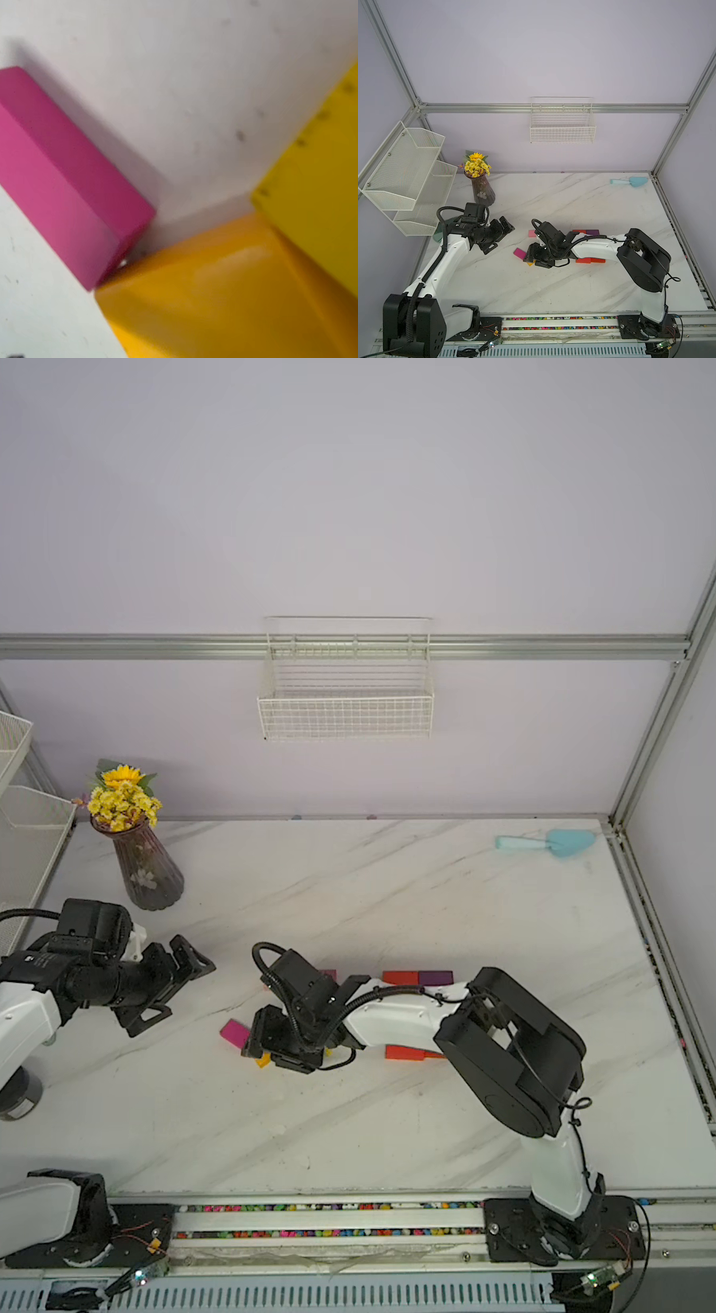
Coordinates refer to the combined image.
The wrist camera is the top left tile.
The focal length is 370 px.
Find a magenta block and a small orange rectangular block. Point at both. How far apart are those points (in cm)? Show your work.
Magenta block: at (56, 172), depth ≈ 9.3 cm
Small orange rectangular block: at (234, 303), depth ≈ 7.2 cm
Gap across the image ≈ 4.5 cm
Depth gap = 9.3 − 7.2 = 2.1 cm
Straight-line distance = √(gap across the image² + depth gap²) = √(4.5² + 2.1²) = 5.0 cm
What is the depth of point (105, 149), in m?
0.102
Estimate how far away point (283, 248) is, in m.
0.063
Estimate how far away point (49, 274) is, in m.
0.150
